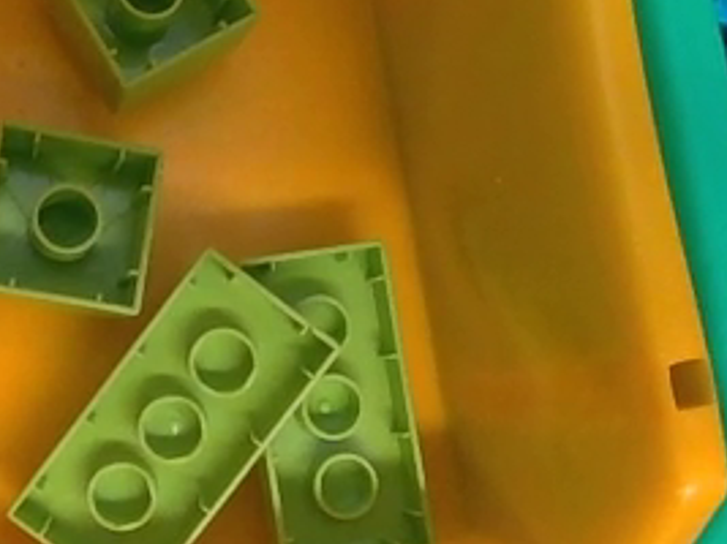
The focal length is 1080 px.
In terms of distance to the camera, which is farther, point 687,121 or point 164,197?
point 164,197

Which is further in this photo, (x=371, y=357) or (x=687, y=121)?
(x=371, y=357)

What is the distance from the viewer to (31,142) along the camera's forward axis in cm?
19.0

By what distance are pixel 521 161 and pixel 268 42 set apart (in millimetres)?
70

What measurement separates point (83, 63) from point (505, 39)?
0.273ft

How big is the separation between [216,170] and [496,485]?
86 mm

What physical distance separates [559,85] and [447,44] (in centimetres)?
4.0

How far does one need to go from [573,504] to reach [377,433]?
0.149ft

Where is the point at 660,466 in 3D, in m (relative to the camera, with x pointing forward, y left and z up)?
(0.169, -0.044, -0.029)

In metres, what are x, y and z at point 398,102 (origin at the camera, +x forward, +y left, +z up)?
(0.236, -0.007, 0.036)

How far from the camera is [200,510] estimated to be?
200 millimetres

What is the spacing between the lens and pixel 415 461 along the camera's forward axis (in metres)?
0.219

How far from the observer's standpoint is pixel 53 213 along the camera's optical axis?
194 mm

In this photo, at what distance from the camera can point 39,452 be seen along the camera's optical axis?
0.207 metres

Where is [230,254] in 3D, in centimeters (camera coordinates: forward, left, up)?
(22.6, 2.8, 0.4)

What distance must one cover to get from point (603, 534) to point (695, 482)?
0.023 meters

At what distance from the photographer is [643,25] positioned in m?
0.174

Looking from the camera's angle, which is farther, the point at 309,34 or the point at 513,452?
the point at 309,34

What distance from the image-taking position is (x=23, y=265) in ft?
0.623

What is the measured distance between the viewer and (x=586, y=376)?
183mm

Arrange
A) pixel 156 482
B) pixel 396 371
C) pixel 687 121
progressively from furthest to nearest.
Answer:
pixel 396 371 → pixel 156 482 → pixel 687 121

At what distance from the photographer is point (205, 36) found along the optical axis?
0.702ft

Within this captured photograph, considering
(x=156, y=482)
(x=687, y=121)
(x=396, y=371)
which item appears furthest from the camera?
(x=396, y=371)
